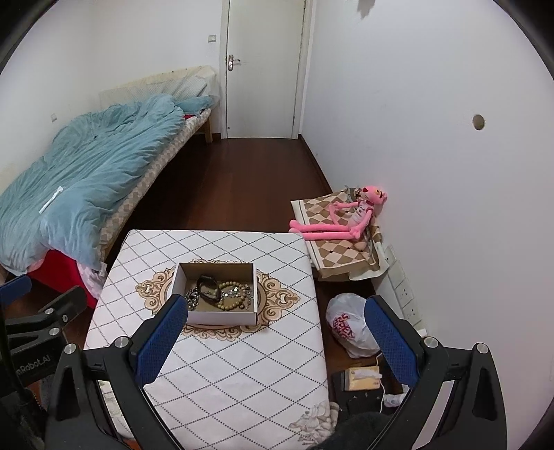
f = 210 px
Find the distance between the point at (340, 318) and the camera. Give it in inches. 29.3 inches from the camera.
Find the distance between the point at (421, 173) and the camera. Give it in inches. 23.3 inches from the camera.
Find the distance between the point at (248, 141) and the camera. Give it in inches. 91.2 inches from the camera.
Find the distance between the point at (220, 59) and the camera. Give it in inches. 63.8 inches from the camera.
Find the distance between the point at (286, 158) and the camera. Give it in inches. 79.9 inches from the camera.
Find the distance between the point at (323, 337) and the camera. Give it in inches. 32.6 inches from the camera.
